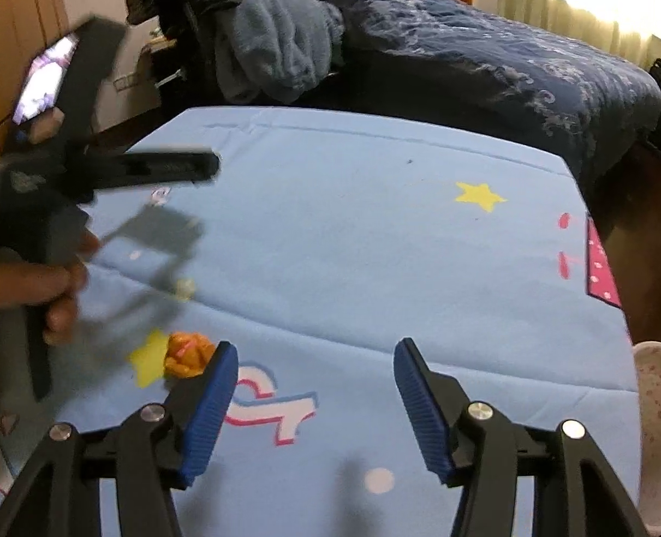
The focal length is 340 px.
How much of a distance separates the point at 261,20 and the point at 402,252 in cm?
65.6

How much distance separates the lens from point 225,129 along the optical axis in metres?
0.397

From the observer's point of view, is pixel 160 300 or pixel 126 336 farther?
pixel 160 300

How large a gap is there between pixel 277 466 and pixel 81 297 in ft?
0.654

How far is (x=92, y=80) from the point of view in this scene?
0.387 feet

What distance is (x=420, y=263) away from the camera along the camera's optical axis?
22.5 centimetres

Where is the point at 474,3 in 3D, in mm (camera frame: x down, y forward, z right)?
(-2448, 2183, 1377)

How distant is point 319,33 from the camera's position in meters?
0.670

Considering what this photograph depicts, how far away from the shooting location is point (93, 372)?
17.0 cm

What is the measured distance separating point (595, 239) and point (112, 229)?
0.450m

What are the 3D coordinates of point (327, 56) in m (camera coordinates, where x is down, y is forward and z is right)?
(-0.520, 0.709, -0.004)

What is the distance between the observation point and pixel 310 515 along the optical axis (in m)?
0.123

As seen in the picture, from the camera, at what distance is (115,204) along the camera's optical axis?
0.296 m

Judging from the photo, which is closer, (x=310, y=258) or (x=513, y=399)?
(x=513, y=399)

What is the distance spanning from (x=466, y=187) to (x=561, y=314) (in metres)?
0.149

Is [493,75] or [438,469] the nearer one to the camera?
[438,469]

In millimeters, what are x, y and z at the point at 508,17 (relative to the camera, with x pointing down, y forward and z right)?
(-2394, 2210, 1749)

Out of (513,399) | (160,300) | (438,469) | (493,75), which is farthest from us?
(493,75)

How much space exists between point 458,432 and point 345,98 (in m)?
0.928

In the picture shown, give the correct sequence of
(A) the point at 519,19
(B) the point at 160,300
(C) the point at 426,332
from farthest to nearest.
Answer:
1. (A) the point at 519,19
2. (B) the point at 160,300
3. (C) the point at 426,332

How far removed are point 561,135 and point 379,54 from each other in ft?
1.535

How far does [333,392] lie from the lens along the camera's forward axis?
0.166 metres

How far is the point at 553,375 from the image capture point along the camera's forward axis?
6.32 inches
